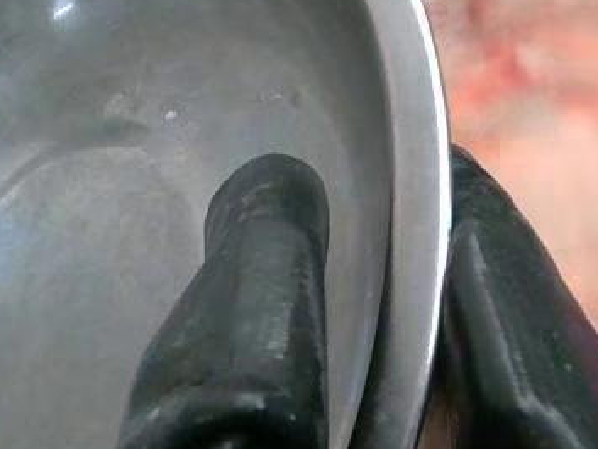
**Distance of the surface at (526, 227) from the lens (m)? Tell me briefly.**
About 0.072m.

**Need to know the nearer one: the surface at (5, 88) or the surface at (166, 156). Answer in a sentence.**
The surface at (166, 156) sits closer.

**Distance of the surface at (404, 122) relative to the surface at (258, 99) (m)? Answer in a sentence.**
I get 0.062m.

